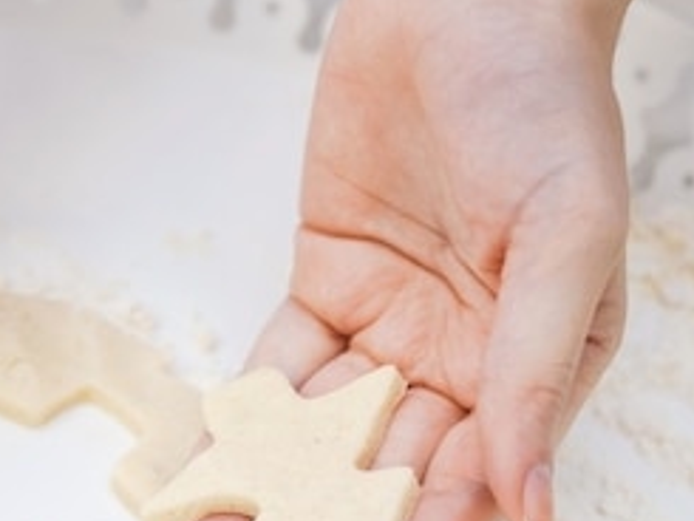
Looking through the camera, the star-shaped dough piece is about 65.7 centimetres away.
